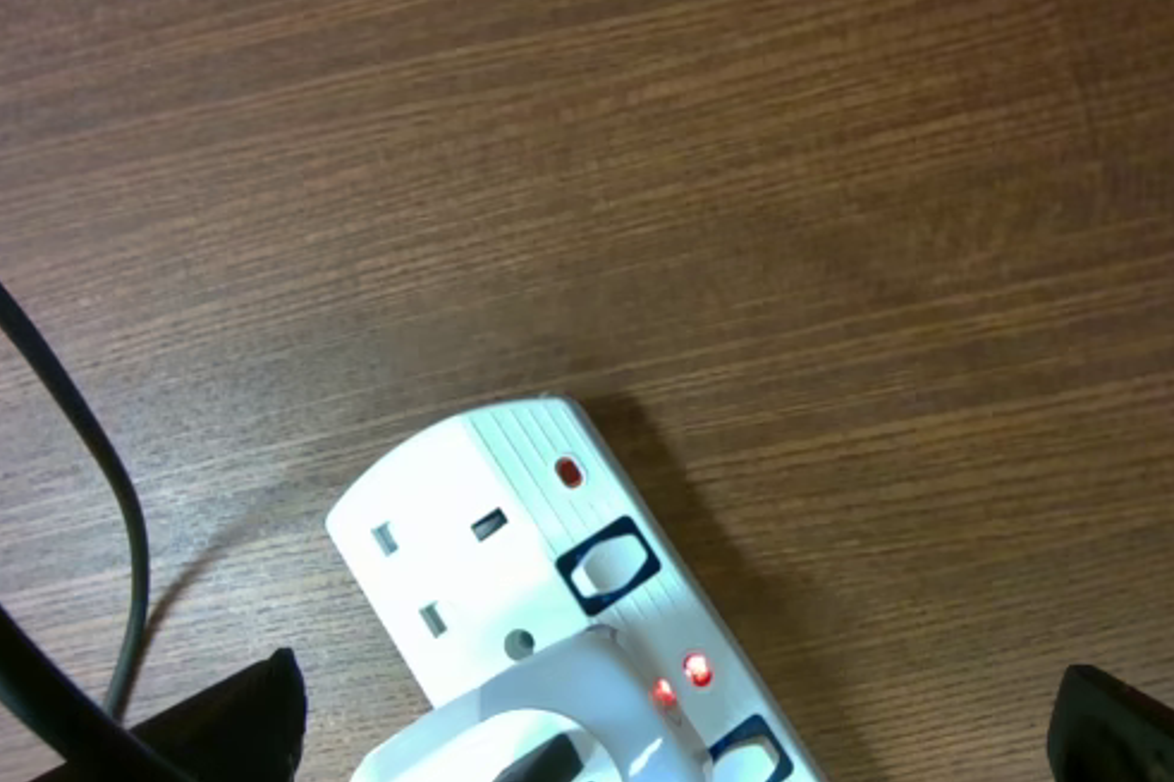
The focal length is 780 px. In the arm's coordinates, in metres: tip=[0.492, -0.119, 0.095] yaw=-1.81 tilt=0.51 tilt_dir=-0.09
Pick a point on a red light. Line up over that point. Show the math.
Red light: at (694, 666)
Spot straight below the gripper: (712, 594)
Error right in the picture ≈ -0.003 m
Error up in the picture ≈ -0.015 m
Picture right, in the arm's axes = (cos(yaw), sin(yaw)) = (cos(-1.81), sin(-1.81)) = (-0.237, -0.972)
Picture up, in the arm's axes = (-sin(yaw), cos(yaw)) = (0.972, -0.237)
Move = error right × picture right + error up × picture up = -0.003 × (-0.237, -0.972) + (-0.015) × (0.972, -0.237) = (-0.014, 0.006) m
Goal = tip + move = (0.492, -0.119) + (-0.014, 0.006) = (0.478, -0.113) m
Length of the move = √((-0.014)² + 0.006²) = 0.015 m
Lined up before the move (within 0.02 m)? 0.015 < 0.02, so yes
